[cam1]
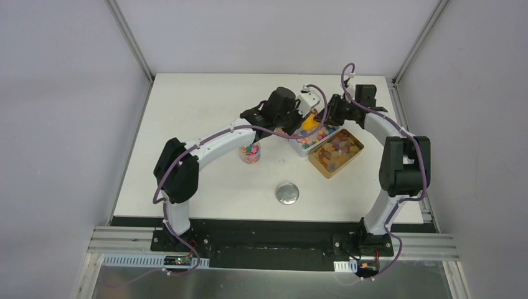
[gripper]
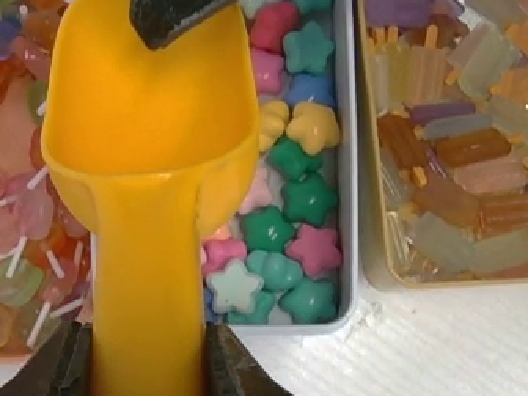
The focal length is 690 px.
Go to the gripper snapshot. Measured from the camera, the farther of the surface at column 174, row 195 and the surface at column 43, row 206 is the surface at column 43, row 206.
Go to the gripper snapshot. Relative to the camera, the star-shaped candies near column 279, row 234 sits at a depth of 29.9 cm.
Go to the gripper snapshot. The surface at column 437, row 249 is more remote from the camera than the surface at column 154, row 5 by 10.9 cm.
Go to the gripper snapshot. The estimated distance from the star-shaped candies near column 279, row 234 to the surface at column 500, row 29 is 13.0 cm.
